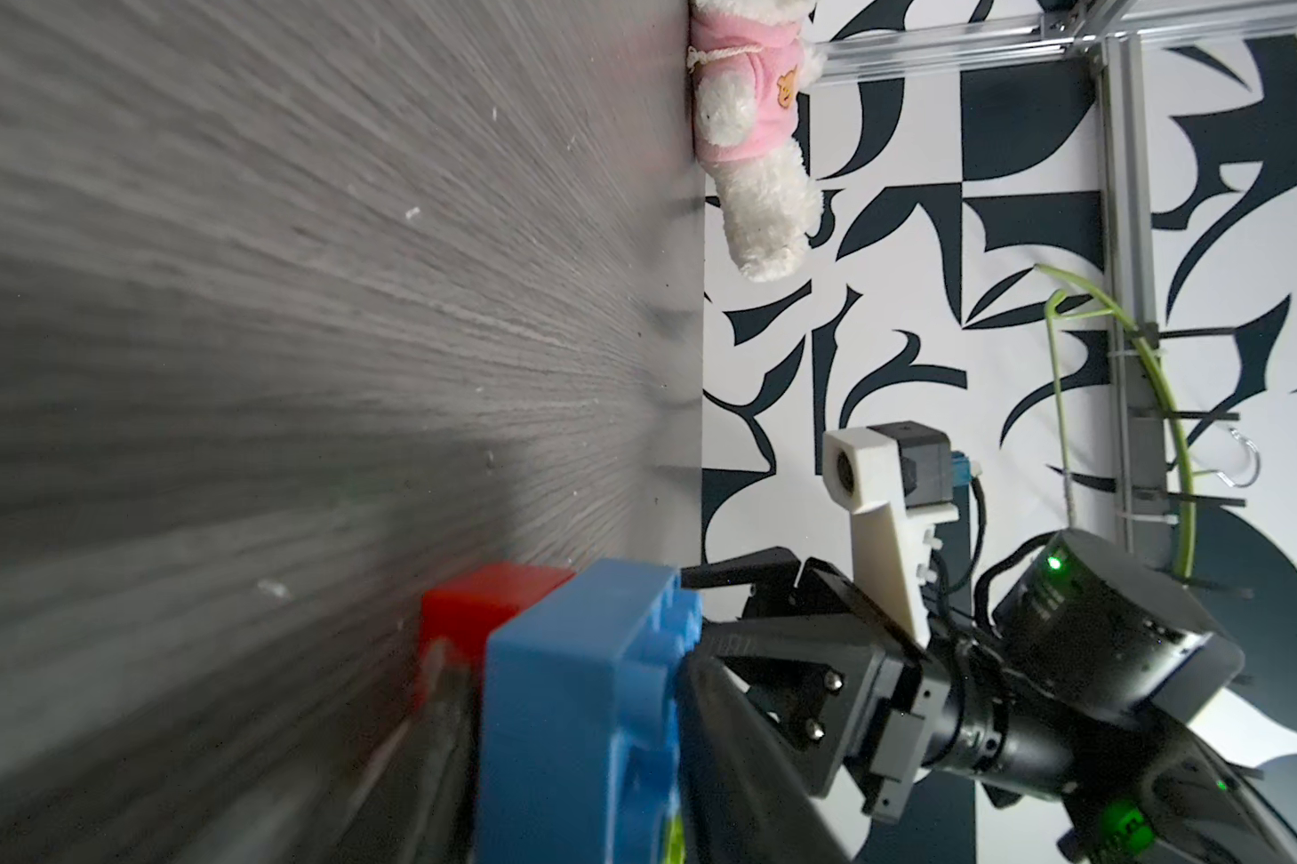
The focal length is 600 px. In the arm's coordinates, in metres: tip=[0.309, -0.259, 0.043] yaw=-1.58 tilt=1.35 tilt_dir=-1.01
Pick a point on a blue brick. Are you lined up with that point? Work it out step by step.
Blue brick: pixel (572, 772)
Spot straight below the gripper: (423, 680)
Gap right in the image ≈ -0.024 m, ignoring height (the point only appears right of the landing spot because of the viewpoint)
Gap up in the image ≈ 0.003 m
Image right, in the arm's axes = (cos(yaw), sin(yaw)) = (cos(-1.58), sin(-1.58)) = (-0.009, -1.000)
Image up, in the arm's axes = (-sin(yaw), cos(yaw)) = (1.000, -0.009)
Move = gap right * image right + gap up * image up = -0.024 * (-0.009, -1.000) + 0.003 * (1.000, -0.009) = (0.003, 0.024) m
New position = tip + move = (0.309, -0.259) + (0.003, 0.024) = (0.312, -0.235) m
Distance to move = sqrt(0.003^2 + 0.024^2) = 0.024 m
Lined up (within 0.02 m)? 0.024 >= 0.02, so no
